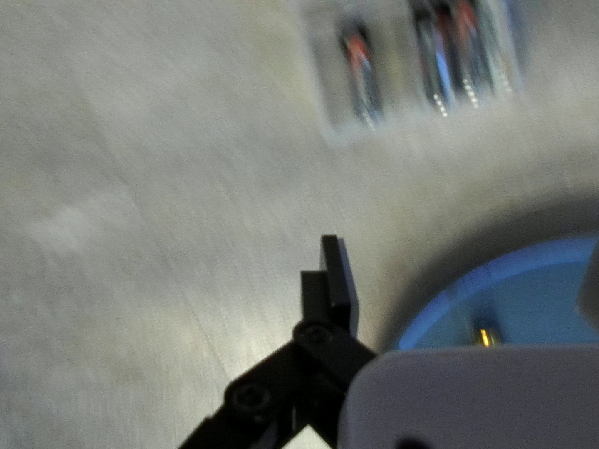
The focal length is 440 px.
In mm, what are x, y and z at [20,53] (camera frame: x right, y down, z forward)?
(-151, -93, 235)

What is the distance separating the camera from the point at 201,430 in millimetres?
90

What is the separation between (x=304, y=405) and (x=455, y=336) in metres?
0.190

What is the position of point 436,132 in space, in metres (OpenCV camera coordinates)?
(0.073, -0.049, 0.235)

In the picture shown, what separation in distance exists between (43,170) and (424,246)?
22.5 centimetres

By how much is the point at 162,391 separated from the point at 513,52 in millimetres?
281

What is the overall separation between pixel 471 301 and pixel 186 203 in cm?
17.6

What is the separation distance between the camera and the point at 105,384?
291 millimetres

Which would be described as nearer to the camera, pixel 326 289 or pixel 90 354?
pixel 326 289

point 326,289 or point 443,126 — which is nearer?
point 326,289

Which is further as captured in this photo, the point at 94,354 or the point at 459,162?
the point at 94,354

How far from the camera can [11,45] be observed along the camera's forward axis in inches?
9.22

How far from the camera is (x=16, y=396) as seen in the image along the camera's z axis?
29.8 centimetres

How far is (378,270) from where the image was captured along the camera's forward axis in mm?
258

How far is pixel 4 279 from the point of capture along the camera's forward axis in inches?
10.72

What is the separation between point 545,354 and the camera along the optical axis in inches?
3.13

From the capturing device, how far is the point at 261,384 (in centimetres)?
9.6
